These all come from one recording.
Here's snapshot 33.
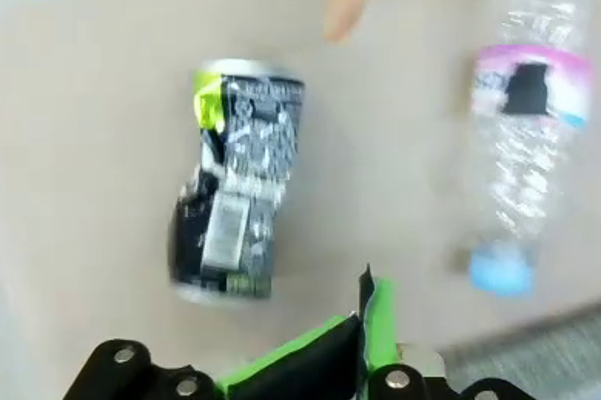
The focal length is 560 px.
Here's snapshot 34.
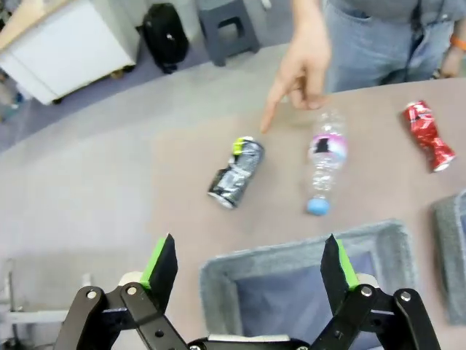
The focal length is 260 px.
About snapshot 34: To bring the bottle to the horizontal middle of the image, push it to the left.
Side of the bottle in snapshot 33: right.
